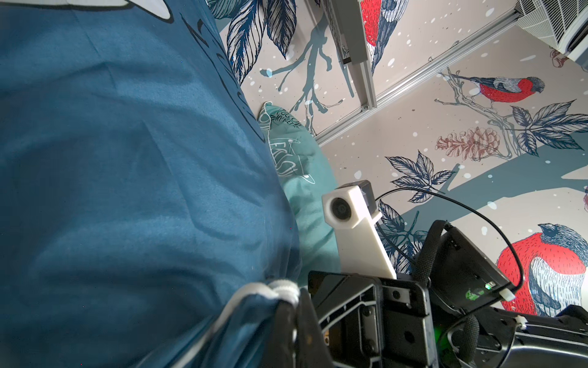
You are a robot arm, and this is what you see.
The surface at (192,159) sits 0.122 m from the camera.
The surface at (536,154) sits 0.610 m from the camera.
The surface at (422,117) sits 0.784 m from the camera.
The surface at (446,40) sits 0.745 m from the camera.
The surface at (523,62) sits 0.680 m from the camera.
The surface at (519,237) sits 0.588 m from the camera.
